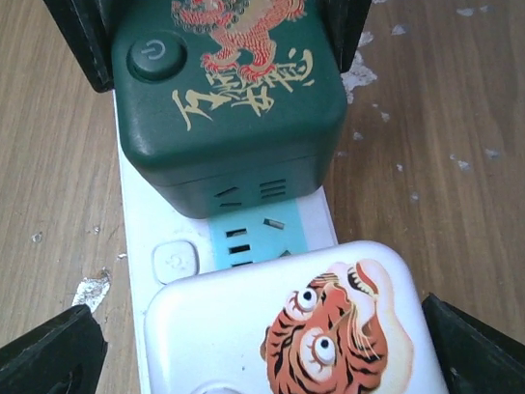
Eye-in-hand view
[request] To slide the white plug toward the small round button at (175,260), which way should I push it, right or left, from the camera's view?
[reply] left
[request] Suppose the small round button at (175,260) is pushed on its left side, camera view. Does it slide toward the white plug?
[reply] yes
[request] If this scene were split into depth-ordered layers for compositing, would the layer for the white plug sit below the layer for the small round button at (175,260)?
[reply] no
